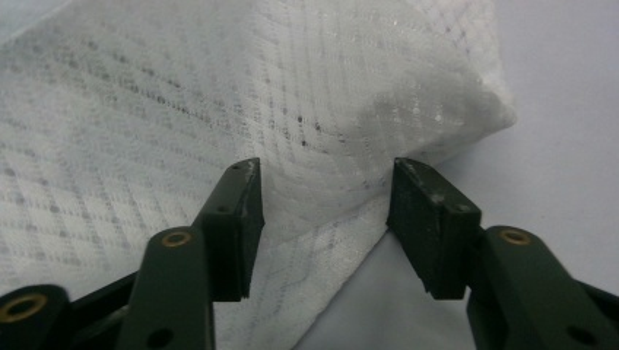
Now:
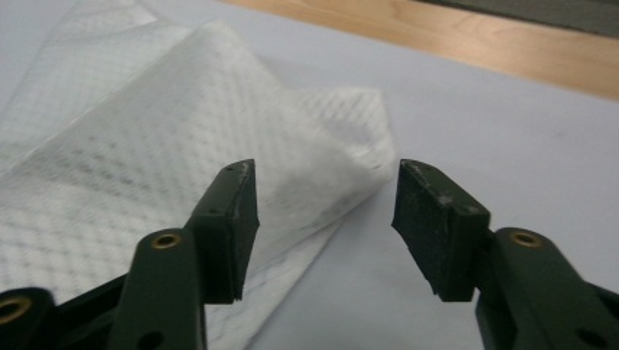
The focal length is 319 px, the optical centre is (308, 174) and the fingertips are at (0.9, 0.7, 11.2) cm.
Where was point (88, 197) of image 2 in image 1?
[104, 115]
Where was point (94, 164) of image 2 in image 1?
[112, 67]
